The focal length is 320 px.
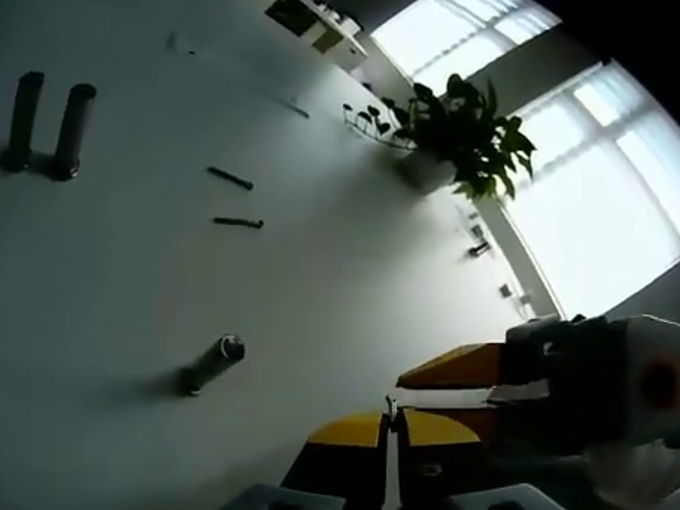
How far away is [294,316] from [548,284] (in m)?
2.31

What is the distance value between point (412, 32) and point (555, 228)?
2.86 meters

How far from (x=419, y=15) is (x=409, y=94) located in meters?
1.39

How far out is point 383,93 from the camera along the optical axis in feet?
10.23

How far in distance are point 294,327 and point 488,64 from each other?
124.55 inches

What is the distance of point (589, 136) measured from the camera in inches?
71.99

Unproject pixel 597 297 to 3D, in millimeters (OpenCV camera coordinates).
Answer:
(1856, 286, 1730)

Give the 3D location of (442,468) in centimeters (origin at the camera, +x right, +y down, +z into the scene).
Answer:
(2.5, 5.6, 6.6)

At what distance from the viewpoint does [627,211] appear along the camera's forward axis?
63.78 inches

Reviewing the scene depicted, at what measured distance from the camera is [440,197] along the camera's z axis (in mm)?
1063

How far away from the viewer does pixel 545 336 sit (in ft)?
0.43

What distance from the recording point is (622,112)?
1.62 meters

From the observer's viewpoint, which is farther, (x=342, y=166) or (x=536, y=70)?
(x=536, y=70)

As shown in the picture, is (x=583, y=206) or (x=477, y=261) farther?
(x=583, y=206)

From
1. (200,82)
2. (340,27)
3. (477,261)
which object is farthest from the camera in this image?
(340,27)

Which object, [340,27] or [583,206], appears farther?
[340,27]

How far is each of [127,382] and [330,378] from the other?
6.50 inches

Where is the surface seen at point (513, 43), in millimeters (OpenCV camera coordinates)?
(1620, -2178, 2297)

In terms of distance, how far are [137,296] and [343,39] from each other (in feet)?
10.55

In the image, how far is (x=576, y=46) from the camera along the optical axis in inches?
71.55

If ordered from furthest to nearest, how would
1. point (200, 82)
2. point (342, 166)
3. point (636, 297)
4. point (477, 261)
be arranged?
point (636, 297), point (477, 261), point (342, 166), point (200, 82)

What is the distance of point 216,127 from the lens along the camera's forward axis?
0.32 m

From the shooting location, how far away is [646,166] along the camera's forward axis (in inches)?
59.25
